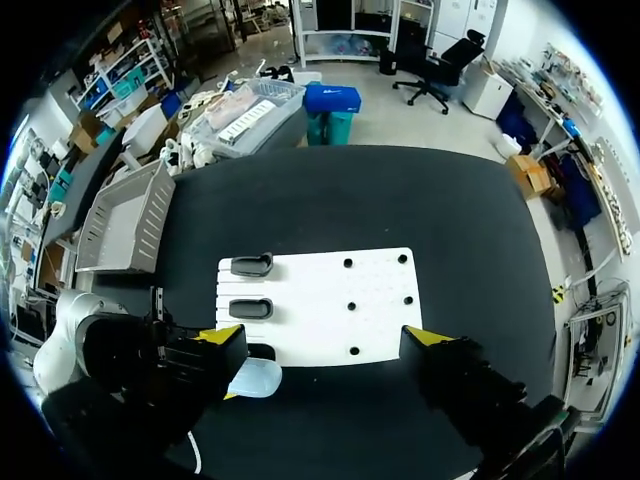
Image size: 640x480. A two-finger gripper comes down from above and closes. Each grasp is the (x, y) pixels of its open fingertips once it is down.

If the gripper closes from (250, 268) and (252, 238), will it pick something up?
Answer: No

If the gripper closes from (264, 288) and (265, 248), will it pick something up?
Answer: Yes

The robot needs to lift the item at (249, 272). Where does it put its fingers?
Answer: [[256, 253], [256, 285]]

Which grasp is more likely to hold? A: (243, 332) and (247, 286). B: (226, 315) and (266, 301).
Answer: A

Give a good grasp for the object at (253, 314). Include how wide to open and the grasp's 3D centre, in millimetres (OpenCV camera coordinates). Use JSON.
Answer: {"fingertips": [[255, 326], [256, 293]], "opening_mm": 47, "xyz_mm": [-95, 81, 273]}

